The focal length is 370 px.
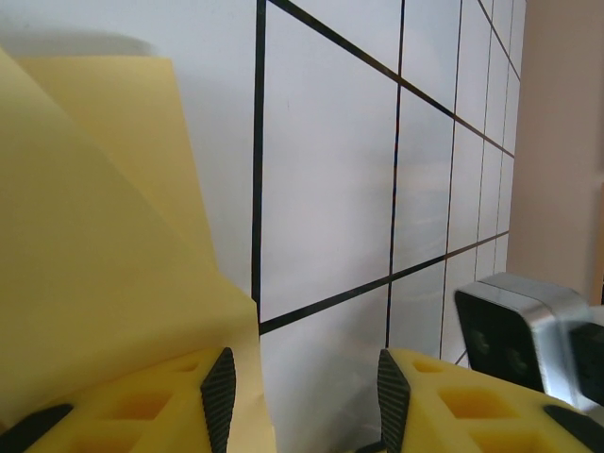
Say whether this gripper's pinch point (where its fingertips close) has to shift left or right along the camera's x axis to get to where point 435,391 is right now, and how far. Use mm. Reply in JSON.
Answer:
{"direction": "right", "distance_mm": 23}

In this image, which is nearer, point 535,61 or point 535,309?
point 535,309

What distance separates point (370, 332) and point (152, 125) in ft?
0.456

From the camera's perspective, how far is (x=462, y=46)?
267 mm

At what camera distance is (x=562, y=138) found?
1.717ft

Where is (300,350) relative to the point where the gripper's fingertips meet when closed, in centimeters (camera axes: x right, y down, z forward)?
(-0.1, 1.0, 4.1)

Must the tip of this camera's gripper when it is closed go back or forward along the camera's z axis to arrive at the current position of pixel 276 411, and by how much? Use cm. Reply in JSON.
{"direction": "forward", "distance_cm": 3.2}

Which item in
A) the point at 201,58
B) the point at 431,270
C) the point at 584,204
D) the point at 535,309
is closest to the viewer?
the point at 201,58

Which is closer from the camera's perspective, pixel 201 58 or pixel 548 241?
pixel 201 58

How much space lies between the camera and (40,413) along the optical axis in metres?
0.061

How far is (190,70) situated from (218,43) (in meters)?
0.012

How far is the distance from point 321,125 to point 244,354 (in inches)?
3.21

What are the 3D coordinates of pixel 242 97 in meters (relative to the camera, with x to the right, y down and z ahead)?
(-0.016, -0.036, 0.103)

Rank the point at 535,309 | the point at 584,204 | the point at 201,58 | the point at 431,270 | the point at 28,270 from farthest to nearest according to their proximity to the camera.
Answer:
1. the point at 584,204
2. the point at 431,270
3. the point at 535,309
4. the point at 201,58
5. the point at 28,270

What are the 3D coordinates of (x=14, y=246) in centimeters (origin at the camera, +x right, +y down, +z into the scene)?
(-4.8, 0.3, 6.2)

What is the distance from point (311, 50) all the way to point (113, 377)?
112 mm

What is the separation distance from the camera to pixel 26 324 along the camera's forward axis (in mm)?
64

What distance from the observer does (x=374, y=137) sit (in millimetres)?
167

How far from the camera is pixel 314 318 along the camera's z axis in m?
0.140

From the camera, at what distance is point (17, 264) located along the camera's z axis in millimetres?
63

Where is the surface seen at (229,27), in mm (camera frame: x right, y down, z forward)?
(-19, -53, 98)

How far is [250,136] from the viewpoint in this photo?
106mm

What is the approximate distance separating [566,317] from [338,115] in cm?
10.1

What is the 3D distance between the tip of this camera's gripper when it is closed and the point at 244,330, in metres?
0.021

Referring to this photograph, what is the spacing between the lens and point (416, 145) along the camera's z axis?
8.24 inches

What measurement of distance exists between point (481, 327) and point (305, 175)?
87 millimetres

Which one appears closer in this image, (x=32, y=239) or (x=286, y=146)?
(x=32, y=239)
